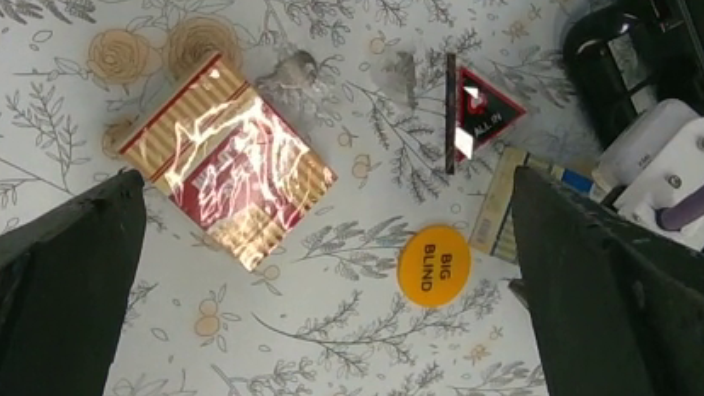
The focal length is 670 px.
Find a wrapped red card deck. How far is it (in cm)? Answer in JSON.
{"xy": [227, 165], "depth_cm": 31.9}
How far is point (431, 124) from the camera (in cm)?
38.7
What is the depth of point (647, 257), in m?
0.092
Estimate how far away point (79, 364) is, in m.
0.111
